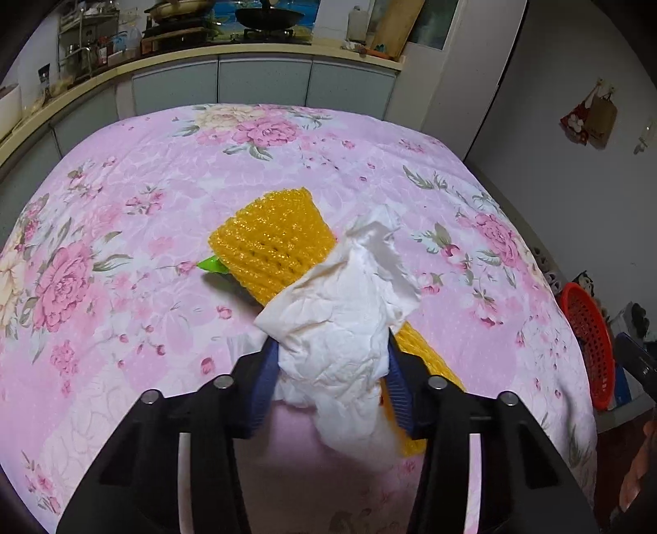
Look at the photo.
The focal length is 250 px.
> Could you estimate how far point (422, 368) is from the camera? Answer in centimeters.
8.6
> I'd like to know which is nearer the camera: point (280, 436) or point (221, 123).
point (280, 436)
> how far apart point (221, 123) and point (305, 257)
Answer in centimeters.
26.4
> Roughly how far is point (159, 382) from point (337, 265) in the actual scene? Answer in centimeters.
11.0
